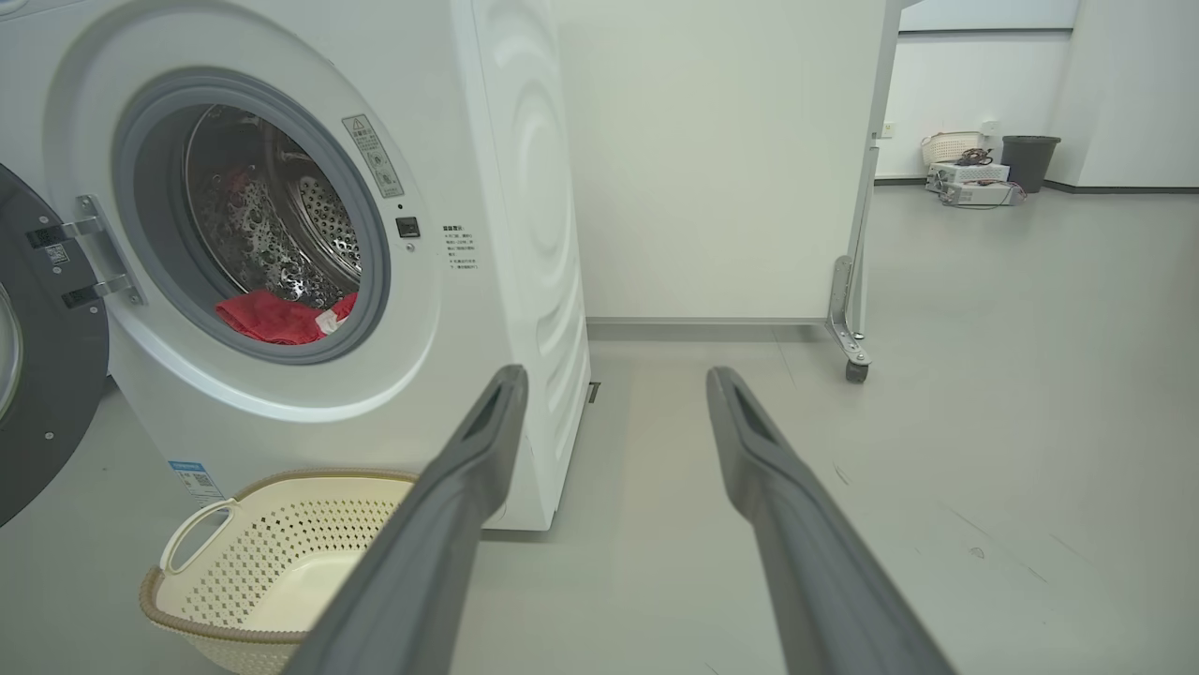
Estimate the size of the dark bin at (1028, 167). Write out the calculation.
Actual span ≈ 24.8 cm
Opposite edges: (1025, 191), (1032, 136)
Span in the image = √((1032 − 1025)² + (191 − 136)²) = 55 px
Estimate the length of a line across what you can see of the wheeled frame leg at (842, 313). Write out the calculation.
Actual span ≈ 26.4 cm
Opposite edges: (834, 264), (855, 382)
Span in the image = √((855 − 834)² + (382 − 264)²) = 120 px
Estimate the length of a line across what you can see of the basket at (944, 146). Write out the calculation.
Actual span ≈ 28.6 cm
Opposite edges: (922, 150), (982, 141)
Span in the image = √((982 − 922)² + (150 − 141)²) = 61 px
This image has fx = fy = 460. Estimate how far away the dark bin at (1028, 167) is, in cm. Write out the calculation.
Depth = focal length × actual span / span in the image = 460 × 24.8 / 55 = 207.4 cm
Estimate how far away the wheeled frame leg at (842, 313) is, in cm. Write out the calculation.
Depth = focal length × actual span / span in the image = 460 × 26.4 / 120 = 101.2 cm
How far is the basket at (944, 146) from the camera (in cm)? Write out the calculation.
Depth = focal length × actual span / span in the image = 460 × 28.6 / 61 = 215.7 cm
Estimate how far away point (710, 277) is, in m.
1.048
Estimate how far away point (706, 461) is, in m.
0.802
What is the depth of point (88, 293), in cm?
49.9
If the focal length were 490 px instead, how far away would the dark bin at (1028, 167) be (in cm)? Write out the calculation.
Depth = focal length × actual span / span in the image = 490 × 24.8 / 55 = 220.9 cm
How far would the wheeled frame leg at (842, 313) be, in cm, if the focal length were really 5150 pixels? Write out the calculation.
Depth = focal length × actual span / span in the image = 5150 × 26.4 / 120 = 1133.0 cm
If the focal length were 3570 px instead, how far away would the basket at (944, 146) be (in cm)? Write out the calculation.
Depth = focal length × actual span / span in the image = 3570 × 28.6 / 61 = 1673.8 cm
